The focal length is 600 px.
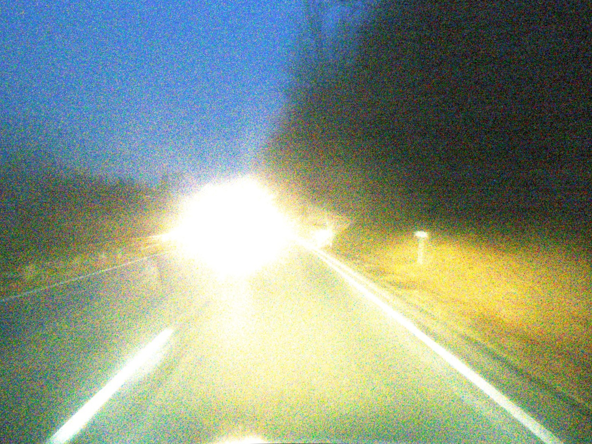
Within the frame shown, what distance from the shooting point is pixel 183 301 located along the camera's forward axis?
11083mm

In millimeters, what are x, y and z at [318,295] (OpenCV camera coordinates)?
(474, 1460, 12550)

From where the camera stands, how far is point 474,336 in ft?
24.8

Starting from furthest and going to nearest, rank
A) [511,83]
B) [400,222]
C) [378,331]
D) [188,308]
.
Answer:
[400,222] → [511,83] → [188,308] → [378,331]

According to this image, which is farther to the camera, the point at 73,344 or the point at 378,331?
the point at 378,331

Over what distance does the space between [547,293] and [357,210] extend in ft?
134

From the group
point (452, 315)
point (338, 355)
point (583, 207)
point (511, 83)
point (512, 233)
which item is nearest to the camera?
point (338, 355)

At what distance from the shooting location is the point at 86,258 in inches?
810

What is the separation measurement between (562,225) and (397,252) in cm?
863

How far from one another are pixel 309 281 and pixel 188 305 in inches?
185

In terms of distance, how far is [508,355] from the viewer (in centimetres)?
647

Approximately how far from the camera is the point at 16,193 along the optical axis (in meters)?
47.7

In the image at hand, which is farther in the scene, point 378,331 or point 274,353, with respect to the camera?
point 378,331

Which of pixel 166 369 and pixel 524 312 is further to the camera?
pixel 524 312

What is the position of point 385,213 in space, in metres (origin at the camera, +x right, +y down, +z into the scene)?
(5.24, -0.48, 34.95)

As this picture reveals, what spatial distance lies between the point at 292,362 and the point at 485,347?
235 centimetres

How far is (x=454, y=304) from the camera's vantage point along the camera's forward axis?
403 inches

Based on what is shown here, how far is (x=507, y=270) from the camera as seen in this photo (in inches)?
436

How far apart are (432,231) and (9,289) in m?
12.4

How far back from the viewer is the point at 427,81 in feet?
72.7

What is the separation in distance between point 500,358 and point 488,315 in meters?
3.05

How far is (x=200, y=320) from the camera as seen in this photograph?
8745 millimetres

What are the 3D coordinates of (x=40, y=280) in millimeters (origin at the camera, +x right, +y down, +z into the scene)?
(-6095, 1324, 14272)
